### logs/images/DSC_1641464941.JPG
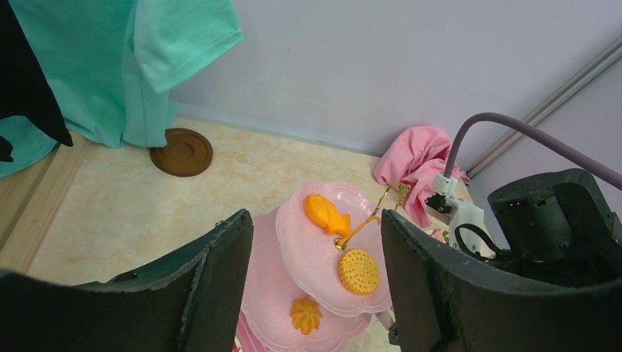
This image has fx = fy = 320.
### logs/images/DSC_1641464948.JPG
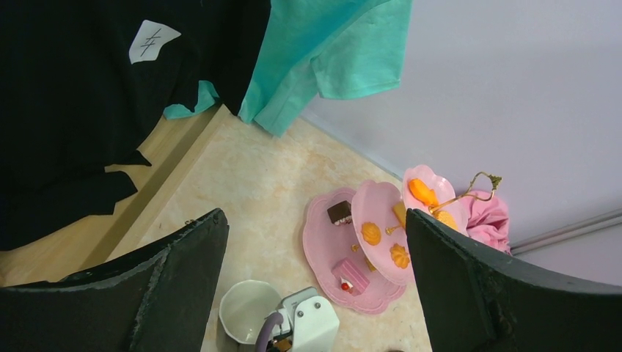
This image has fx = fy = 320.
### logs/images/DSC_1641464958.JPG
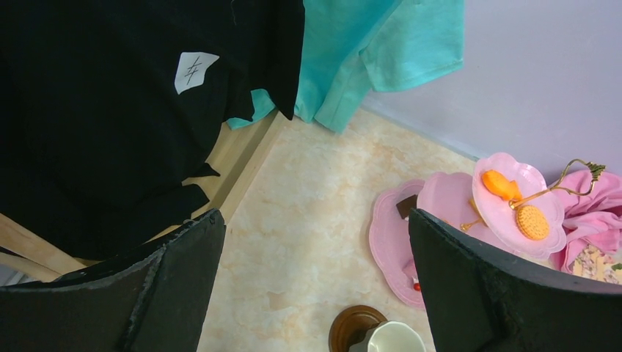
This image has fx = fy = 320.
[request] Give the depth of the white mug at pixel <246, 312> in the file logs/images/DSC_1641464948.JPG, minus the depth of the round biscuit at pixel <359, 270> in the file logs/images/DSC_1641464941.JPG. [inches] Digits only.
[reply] 4.6
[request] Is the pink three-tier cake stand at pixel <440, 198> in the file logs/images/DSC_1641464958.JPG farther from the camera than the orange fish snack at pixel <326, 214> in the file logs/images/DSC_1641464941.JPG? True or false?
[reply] true
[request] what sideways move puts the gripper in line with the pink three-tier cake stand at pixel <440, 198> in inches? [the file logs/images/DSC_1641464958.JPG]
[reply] right 8.3
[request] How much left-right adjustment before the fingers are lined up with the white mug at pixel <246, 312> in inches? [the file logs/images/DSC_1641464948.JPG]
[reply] left 3.9
